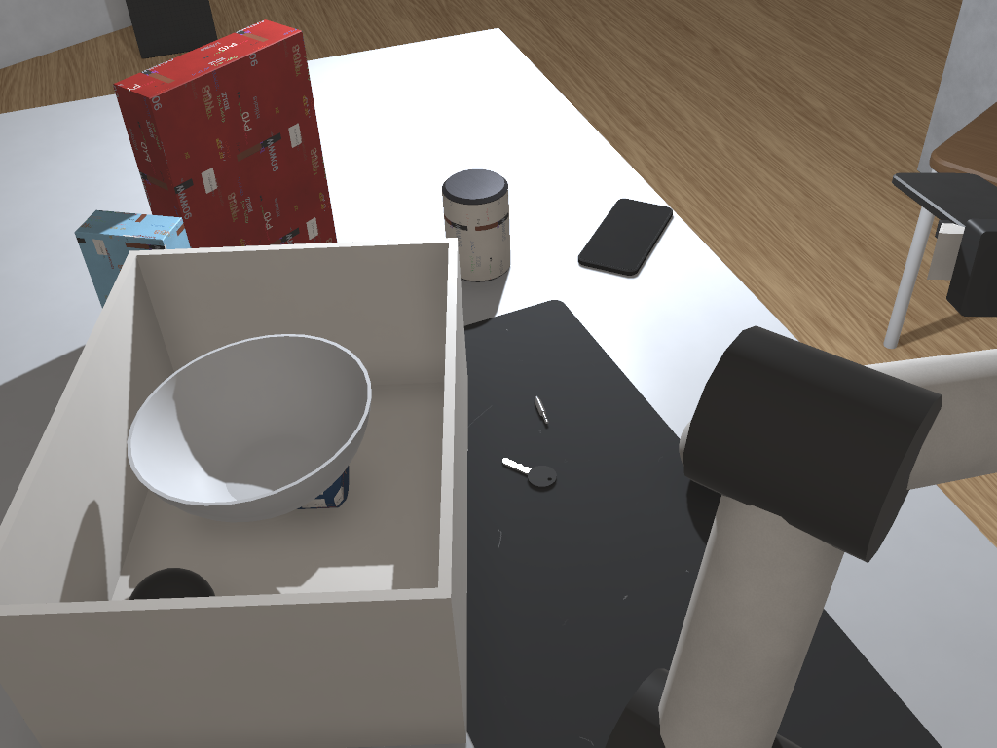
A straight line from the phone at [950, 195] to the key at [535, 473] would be 414 mm long.
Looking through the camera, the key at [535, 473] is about 904 mm away.
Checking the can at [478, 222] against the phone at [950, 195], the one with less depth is the phone.
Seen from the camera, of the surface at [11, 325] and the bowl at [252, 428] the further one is the surface at [11, 325].
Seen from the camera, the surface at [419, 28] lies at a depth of 3652 mm.
